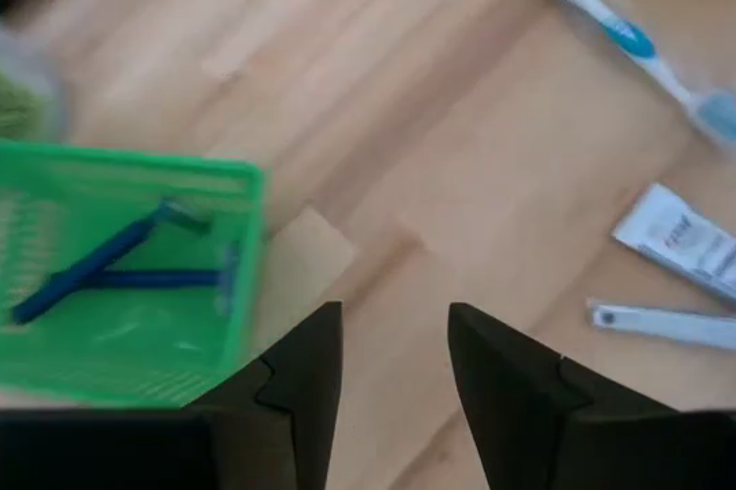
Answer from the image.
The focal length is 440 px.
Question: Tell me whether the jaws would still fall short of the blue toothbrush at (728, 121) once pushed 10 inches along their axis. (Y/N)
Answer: N

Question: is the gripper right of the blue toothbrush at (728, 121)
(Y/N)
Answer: N

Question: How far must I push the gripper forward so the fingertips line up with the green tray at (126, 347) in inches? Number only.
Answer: 4.3

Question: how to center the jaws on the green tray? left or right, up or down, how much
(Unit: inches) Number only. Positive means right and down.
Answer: [-5.4, 3.0]

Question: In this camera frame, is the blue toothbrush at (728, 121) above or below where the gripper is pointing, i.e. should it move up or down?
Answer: up

